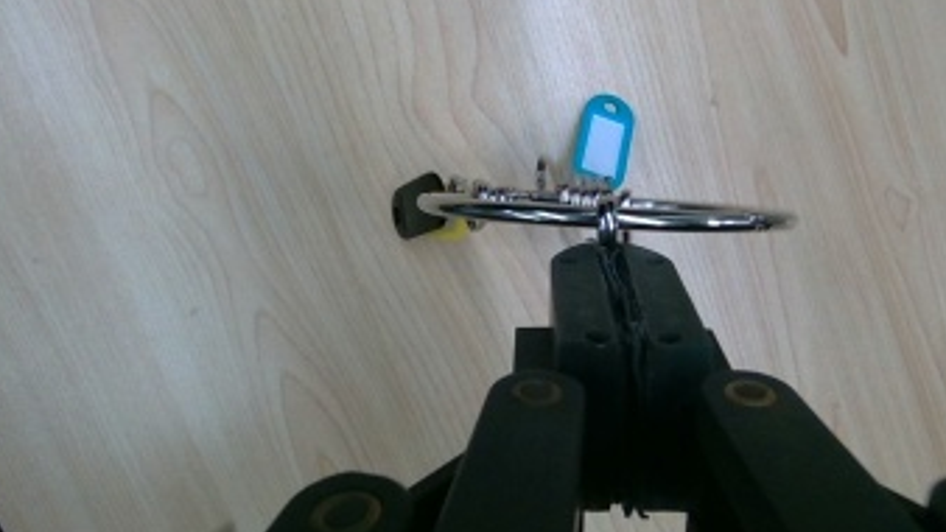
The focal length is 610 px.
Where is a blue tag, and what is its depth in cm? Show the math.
Location: (605, 121)
Endpoints: (580, 136), (627, 144)
Apparent span = sqrt((627 - 580)^2 + (144 - 136)^2) = 48 px
True span: about 2.0 cm
Distance from the camera = focal length * true span / apparent span = 610 * 2.0 / 48 = 25.4 cm
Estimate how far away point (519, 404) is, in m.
0.071
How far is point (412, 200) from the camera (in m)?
0.247
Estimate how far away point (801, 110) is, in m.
0.267
